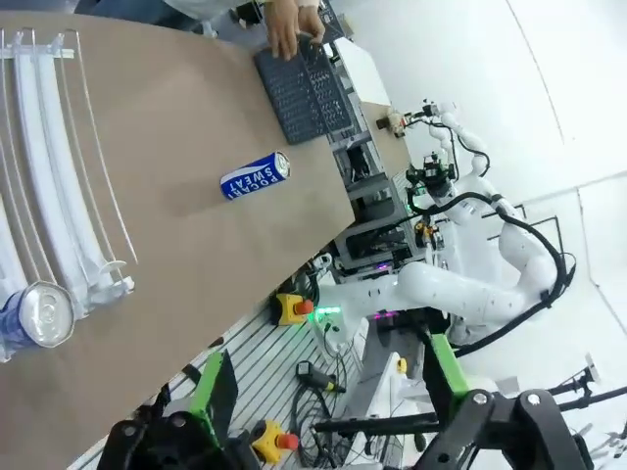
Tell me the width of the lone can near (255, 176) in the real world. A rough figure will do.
Probably around 5 cm.
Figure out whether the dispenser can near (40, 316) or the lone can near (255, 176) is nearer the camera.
The dispenser can is nearer.
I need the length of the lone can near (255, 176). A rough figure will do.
About 14 cm, I think.
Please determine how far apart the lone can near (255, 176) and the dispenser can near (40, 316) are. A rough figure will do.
Straight line: 46 cm.
